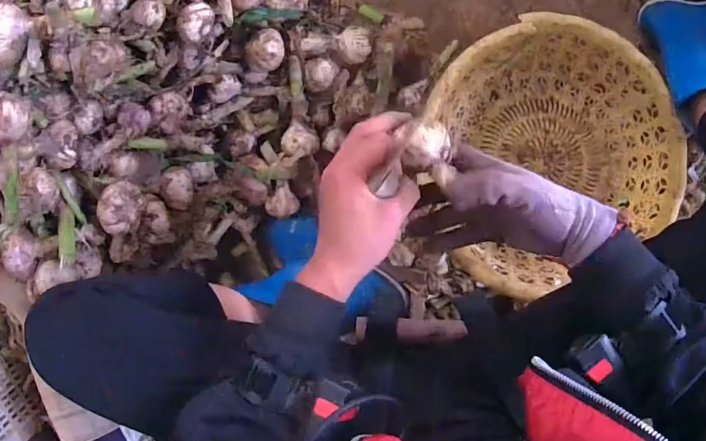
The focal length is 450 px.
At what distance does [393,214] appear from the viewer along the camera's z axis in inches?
13.06

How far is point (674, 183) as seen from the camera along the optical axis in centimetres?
46.3

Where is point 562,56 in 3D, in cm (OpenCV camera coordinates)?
(28.6, -22.4, 54.4)

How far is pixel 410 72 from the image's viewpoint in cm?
62.5

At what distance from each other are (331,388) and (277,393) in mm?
42

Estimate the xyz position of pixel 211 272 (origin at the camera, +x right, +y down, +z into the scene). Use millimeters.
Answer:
(-242, 91, 737)

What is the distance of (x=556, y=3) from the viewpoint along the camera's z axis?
565 mm

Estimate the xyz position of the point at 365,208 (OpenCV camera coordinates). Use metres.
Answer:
(0.009, -0.009, 0.330)

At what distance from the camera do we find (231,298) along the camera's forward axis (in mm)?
452

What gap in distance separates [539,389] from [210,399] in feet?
0.775

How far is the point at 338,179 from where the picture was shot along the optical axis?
1.086 feet

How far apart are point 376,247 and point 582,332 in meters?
0.182

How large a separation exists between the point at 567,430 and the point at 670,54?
489mm

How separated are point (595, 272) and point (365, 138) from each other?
0.208 metres

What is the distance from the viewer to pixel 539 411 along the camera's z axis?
236 millimetres

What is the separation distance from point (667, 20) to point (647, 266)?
412mm

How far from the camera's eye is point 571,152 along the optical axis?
58.6 centimetres

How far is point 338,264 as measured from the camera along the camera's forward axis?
333 mm
